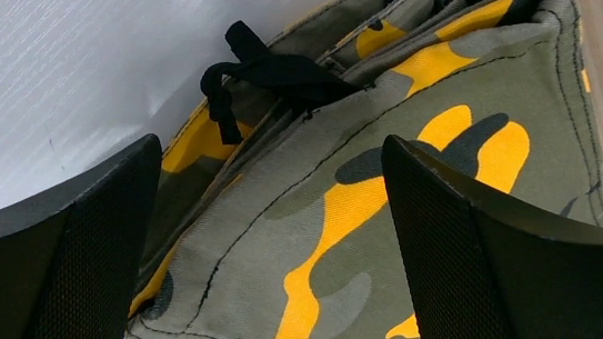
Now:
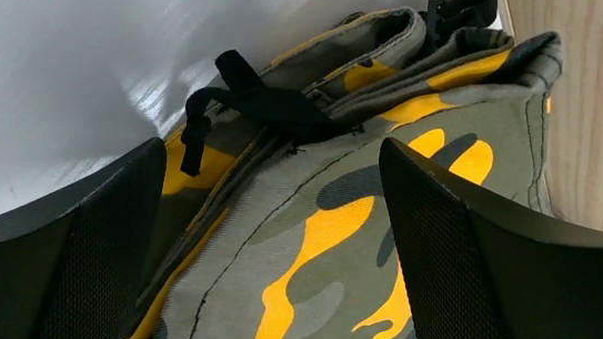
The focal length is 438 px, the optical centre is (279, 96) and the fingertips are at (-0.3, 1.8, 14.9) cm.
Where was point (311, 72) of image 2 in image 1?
[323, 42]
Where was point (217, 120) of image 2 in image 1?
[235, 93]
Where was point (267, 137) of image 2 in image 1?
[282, 108]
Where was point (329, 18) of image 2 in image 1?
out of view
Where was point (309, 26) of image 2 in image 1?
out of view
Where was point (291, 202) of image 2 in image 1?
[311, 178]
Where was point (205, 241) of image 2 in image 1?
[216, 202]
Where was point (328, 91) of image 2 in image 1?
[341, 60]
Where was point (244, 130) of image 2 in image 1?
[259, 100]
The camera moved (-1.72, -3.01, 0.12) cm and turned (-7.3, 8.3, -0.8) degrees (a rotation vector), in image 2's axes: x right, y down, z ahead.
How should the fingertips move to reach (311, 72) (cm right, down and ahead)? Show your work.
Match in image 1: (323, 42)
Lens distortion: small
Corrected for the turn = (323, 42) rotated by (7.3, -8.3, 0.8) degrees = (261, -15)
Shift in y = -15 - 72 = -87 px
Pixels from centre = -15 - 96 = -111 px
Depth = (focal length * move down - pixels from centre * move ahead) / shift = (438 * (-3.01) - (-111) * 0.12) / (-87) = (-1318.38 - (-13.32)) / (-87) = -1305.06 / (-87) = 15.0 cm
Right of the camera = (x - centre x) * depth / focal length = (311 - 279) * 15.0 / 438 = 1.1 cm
Down from the camera = (y - centre y) * depth / focal length = (72 - 96) * 15.0 / 438 = -0.8 cm
From the fingertips = (right, down, depth) - fingertips = (1.1, -0.8, 15.0) - (-0.3, 1.8, 14.9) = (1.4, -2.6, 0.1) cm
Between the fingers? no
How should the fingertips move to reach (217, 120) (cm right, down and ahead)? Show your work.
Match in image 1: (235, 93)
Lens distortion: small
Corrected for the turn = (235, 93) rotated by (7.3, -8.3, 0.8) degrees = (169, 35)
Shift in y = 35 - 120 = -85 px
Pixels from centre = 35 - 96 = -61 px
Depth = (focal length * move down - pixels from centre * move ahead) / shift = (438 * (-3.01) - (-61) * 0.12) / (-85) = (-1318.38 - (-7.32)) / (-85) = -1311.06 / (-85) = 15.4 cm
Right of the camera = (x - centre x) * depth / focal length = (217 - 279) * 15.4 / 438 = -2.2 cm
Down from the camera = (y - centre y) * depth / focal length = (120 - 96) * 15.4 / 438 = 0.8 cm
From the fingertips = (right, down, depth) - fingertips = (-2.2, 0.8, 15.4) - (-0.3, 1.8, 14.9) = (-1.9, -1.0, 0.5) cm
Between the fingers? maybe
